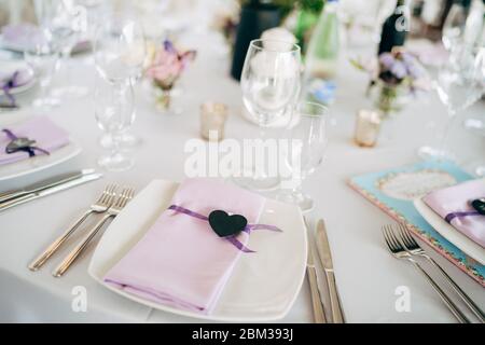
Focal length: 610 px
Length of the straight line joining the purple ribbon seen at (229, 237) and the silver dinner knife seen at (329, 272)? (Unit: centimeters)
14 cm
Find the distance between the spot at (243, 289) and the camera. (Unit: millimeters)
749 mm
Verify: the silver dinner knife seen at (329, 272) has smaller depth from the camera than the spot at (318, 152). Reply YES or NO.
YES
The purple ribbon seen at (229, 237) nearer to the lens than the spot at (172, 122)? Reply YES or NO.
YES
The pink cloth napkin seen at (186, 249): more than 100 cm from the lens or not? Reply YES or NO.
NO
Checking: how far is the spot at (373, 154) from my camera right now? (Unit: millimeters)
1143 mm
